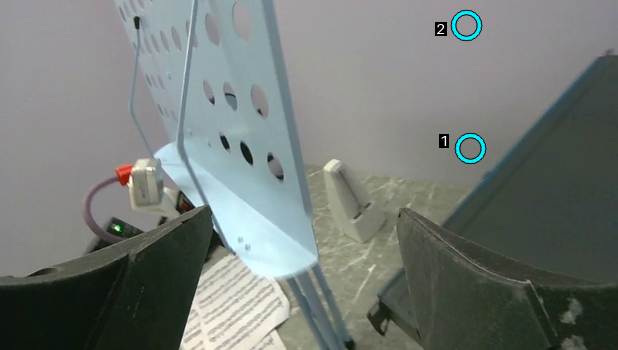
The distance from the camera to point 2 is 53.1 cm.
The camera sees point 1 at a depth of 68.6 cm.
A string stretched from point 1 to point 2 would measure 26.2 cm.
